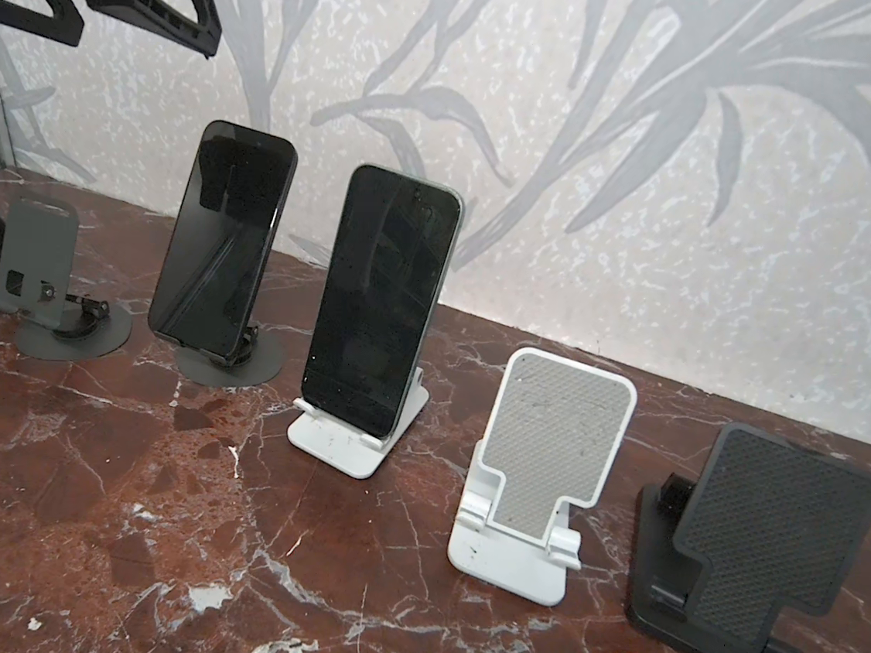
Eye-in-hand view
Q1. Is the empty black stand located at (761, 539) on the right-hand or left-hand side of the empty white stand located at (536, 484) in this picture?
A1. Right.

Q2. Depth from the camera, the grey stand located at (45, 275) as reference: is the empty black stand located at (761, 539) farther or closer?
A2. Closer.

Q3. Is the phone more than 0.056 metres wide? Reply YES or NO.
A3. YES.

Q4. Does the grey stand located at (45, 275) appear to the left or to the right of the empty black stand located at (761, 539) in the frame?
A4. Left.

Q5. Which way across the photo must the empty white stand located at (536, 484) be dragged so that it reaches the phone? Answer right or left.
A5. Left.

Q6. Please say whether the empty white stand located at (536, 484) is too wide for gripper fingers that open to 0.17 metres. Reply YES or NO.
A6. NO.

